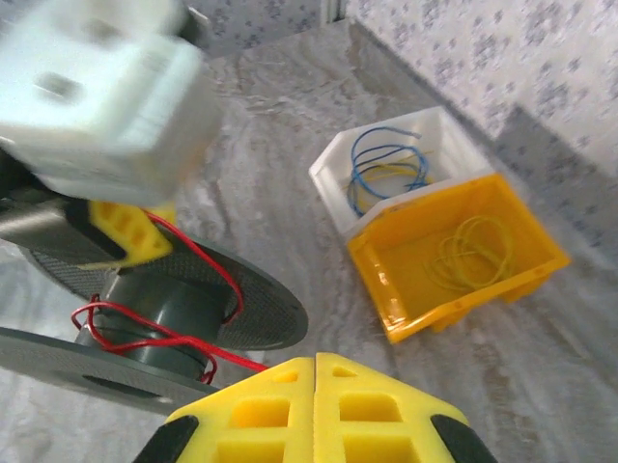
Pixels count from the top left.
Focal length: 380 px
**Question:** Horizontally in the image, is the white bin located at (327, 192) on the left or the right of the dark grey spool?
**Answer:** right

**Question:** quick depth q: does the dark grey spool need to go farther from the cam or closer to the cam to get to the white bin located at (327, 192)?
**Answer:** farther

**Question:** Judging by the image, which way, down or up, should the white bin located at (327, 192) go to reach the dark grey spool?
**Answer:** down

